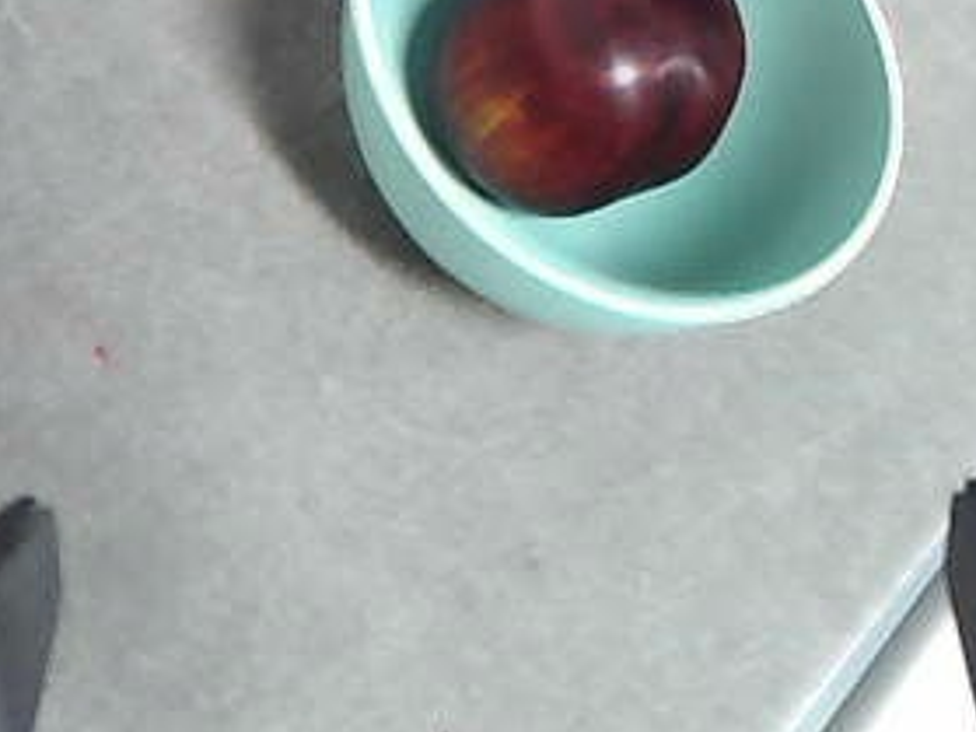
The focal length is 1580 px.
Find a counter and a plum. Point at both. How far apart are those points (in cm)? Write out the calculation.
Counter: pixel (134, 467), depth ~ 29.7 cm
Plum: pixel (585, 71), depth ~ 31.2 cm
Difference in the image plane ~ 11.3 cm
Depth difference = 31.2 - 29.7 = 1.5 cm
Straight-line distance = sqrt(difference in the image plane**2 + depth difference**2) = sqrt(11.3**2 + 1.5**2) = 11.4 cm
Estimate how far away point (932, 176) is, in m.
0.41
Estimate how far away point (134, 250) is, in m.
0.32
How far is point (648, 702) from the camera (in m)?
0.32
